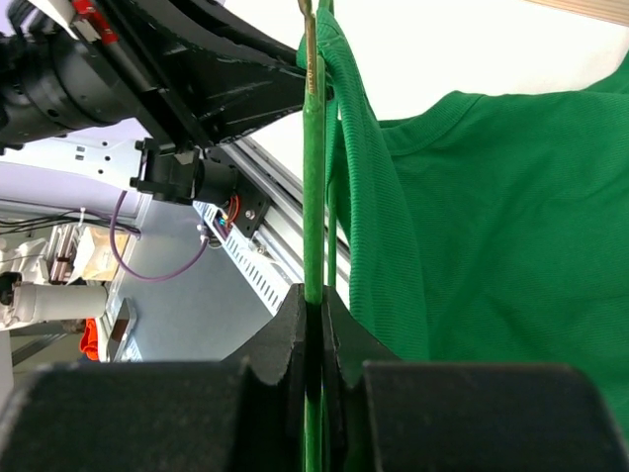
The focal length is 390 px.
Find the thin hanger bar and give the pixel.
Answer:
[313,176]

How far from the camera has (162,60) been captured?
192 millimetres

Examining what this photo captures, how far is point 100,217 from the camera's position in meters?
0.812

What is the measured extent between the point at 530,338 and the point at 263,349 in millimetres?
265

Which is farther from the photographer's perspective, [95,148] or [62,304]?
[62,304]

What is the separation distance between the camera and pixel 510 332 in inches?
11.28

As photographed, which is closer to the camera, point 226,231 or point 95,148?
point 95,148

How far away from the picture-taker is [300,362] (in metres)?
0.077

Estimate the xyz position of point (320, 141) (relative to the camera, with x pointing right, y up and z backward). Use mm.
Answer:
(2, 27, -110)

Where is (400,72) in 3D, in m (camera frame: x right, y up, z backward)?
(0.091, 0.174, -0.411)

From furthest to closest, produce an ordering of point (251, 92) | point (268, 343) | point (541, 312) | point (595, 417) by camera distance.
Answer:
1. point (541, 312)
2. point (251, 92)
3. point (268, 343)
4. point (595, 417)

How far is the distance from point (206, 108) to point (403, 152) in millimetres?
156

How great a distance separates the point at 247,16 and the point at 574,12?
1.623ft

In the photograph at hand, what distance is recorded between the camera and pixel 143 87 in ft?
0.654

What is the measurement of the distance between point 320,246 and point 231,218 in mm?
489

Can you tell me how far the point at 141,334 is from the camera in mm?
788

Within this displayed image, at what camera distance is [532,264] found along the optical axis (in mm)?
283

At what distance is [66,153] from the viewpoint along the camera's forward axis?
1.483 ft
